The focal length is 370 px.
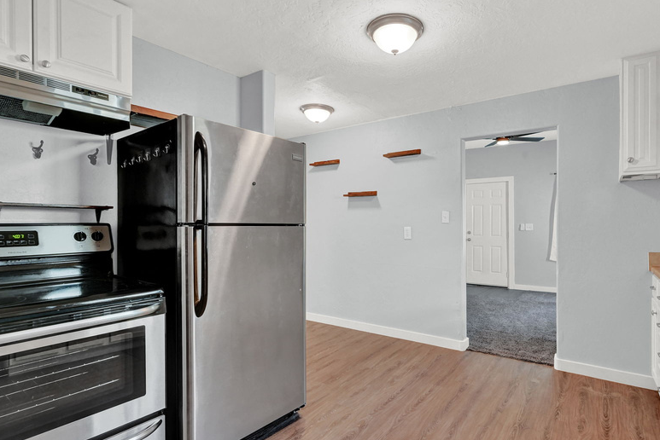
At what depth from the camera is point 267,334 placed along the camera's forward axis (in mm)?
2156

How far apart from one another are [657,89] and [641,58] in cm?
25

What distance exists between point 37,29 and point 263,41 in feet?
3.74

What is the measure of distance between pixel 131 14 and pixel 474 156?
241 inches

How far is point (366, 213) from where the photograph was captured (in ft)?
14.2

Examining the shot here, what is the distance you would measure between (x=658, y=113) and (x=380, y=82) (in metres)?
1.99

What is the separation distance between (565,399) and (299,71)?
3097 mm

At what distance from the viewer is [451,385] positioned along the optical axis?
2711 mm

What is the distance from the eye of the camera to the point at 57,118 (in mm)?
2100

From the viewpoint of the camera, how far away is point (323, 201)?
15.6 feet

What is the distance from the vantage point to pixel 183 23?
2362mm

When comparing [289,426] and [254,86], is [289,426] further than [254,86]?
No

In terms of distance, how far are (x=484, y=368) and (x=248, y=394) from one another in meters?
2.04

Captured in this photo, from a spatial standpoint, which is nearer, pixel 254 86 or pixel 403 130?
pixel 254 86

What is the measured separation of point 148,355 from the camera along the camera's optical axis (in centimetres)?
174

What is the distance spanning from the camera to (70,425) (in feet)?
4.88

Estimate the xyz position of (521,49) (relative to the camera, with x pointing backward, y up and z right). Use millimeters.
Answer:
(-2472, 1129, 1283)

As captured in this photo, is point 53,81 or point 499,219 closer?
point 53,81

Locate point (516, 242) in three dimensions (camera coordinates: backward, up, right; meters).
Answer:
(-6.47, -0.41, 3.39)

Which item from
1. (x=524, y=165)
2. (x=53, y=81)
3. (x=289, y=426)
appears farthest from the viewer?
(x=524, y=165)

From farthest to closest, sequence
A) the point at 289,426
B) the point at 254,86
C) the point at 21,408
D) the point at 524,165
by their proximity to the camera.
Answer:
the point at 524,165 → the point at 254,86 → the point at 289,426 → the point at 21,408

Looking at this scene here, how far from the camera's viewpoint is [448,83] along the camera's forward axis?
3.11m

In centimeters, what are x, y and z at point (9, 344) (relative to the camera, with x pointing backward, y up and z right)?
(-137, -43, -109)
